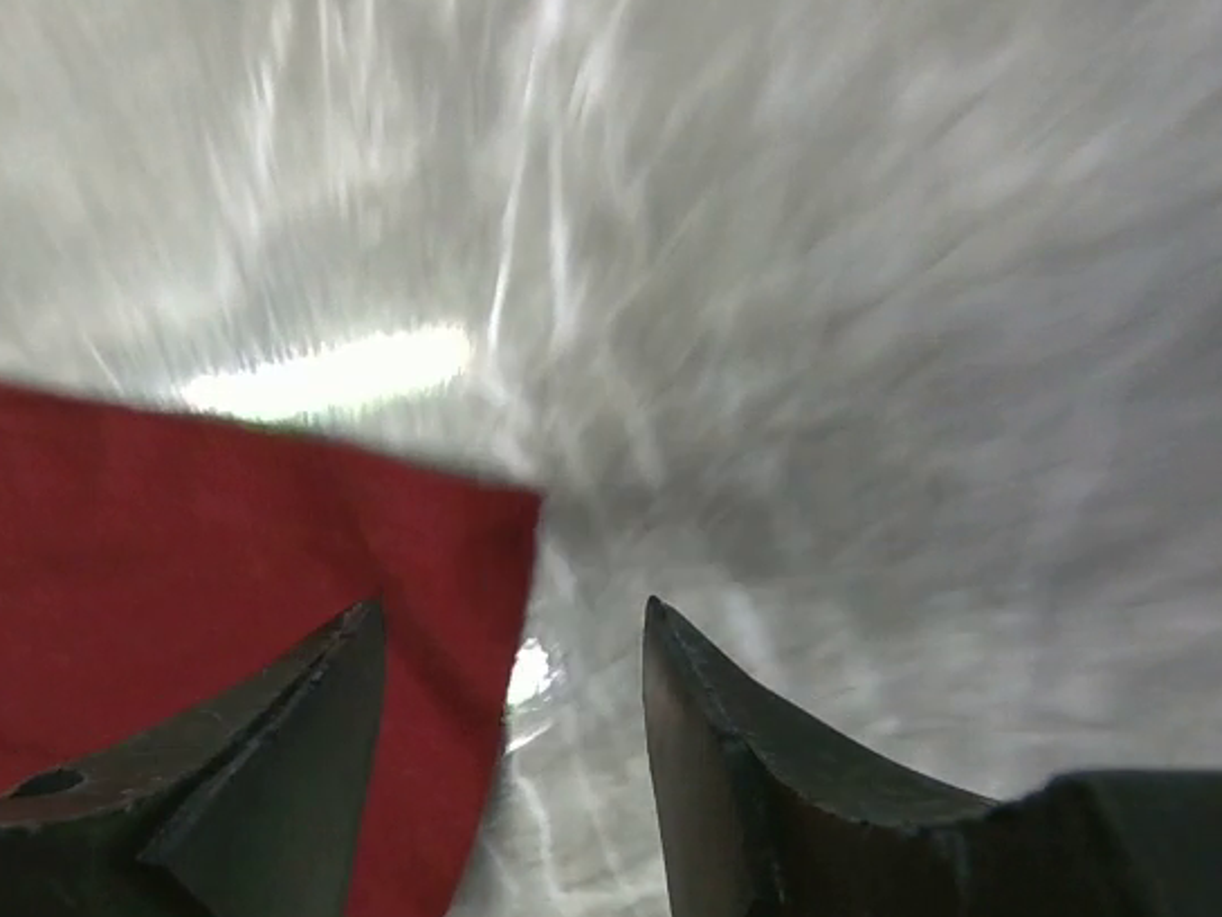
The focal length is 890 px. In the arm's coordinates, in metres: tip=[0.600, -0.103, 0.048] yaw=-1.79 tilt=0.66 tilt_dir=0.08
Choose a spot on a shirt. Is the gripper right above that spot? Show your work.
Shirt: pixel (75, 565)
Where the gripper would land: (542, 579)
Gap right in the picture ≈ -0.107 m
Gap up in the picture ≈ -0.004 m
Picture right, in the arm's axes = (cos(yaw), sin(yaw)) = (cos(-1.79), sin(-1.79)) = (-0.217, -0.976)
Picture up, in the arm's axes = (-sin(yaw), cos(yaw)) = (0.976, -0.217)
Move = gap right × picture right + gap up × picture up = -0.107 × (-0.217, -0.976) + (-0.004) × (0.976, -0.217) = (0.019, 0.105) m
Target = tip + move = (0.600, -0.103) + (0.019, 0.105) = (0.619, 0.002) m
Length of the move = √(0.019² + 0.105²) = 0.107 m
Lined up (within 0.02 m)? 0.107 ≥ 0.02, so no
